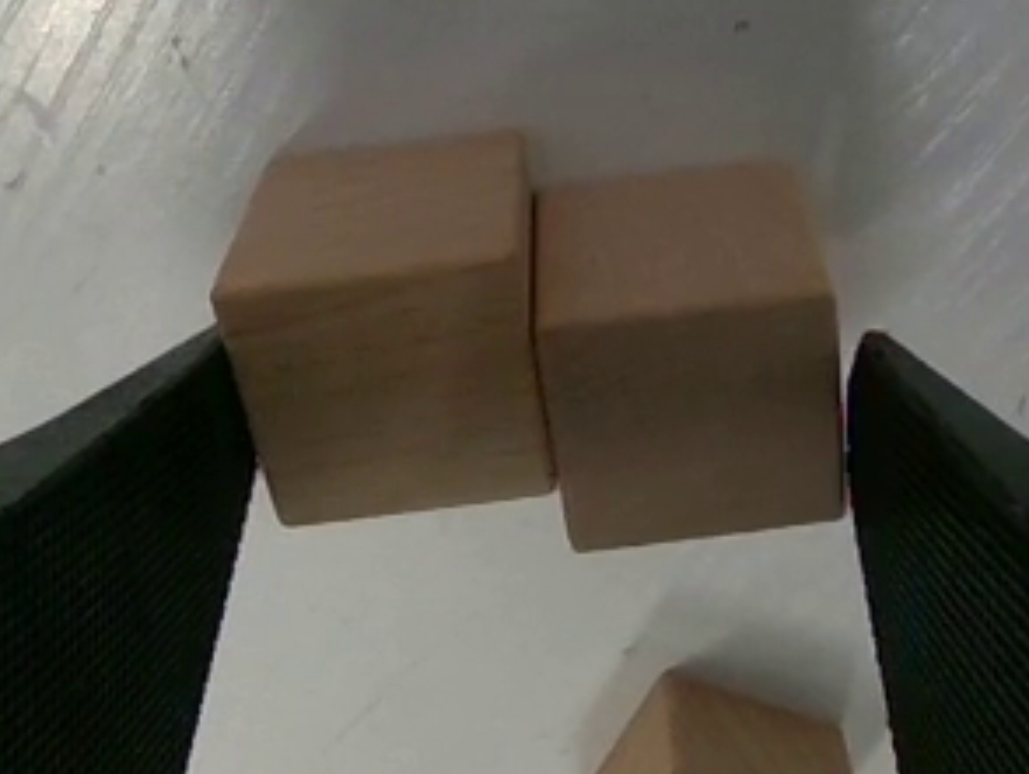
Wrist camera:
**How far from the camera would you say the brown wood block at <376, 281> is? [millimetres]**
130 mm

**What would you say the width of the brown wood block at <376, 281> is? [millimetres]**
29 mm

